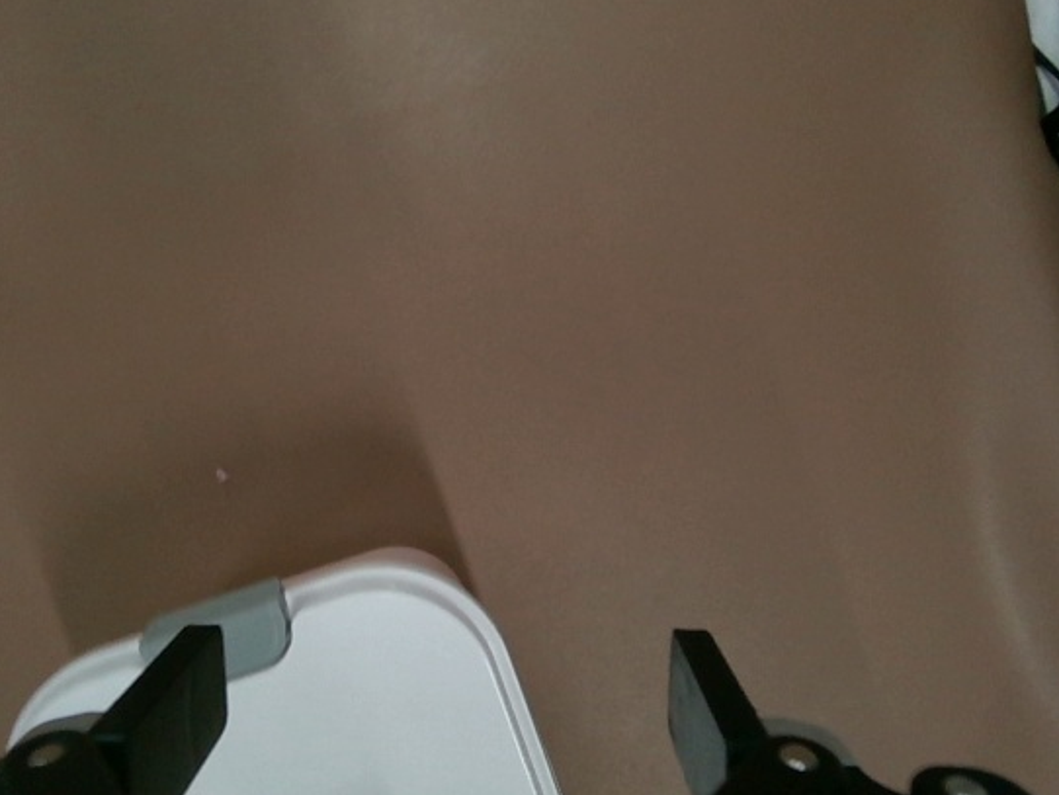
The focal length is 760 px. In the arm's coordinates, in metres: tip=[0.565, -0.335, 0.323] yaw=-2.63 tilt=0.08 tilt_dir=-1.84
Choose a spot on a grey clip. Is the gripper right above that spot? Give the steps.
Grey clip: pixel (251, 614)
Where the gripper would land: (452, 463)
Offset right in the image ~ -0.088 m
Offset up in the image ~ -0.042 m
Image right, in the arm's axes = (cos(yaw), sin(yaw)) = (cos(-2.63), sin(-2.63)) = (-0.872, -0.490)
Image up, in the arm's axes = (-sin(yaw), cos(yaw)) = (0.490, -0.872)
Move = offset right * image right + offset up * image up = -0.088 * (-0.872, -0.490) + (-0.042) * (0.490, -0.872) = (0.056, 0.080) m
Goal = tip + move = (0.565, -0.335) + (0.056, 0.080) = (0.621, -0.255) m
Distance to move = sqrt(0.056**2 + 0.080**2) = 0.098 m
Lined up (within 0.02 m)? 0.098 >= 0.02, so no
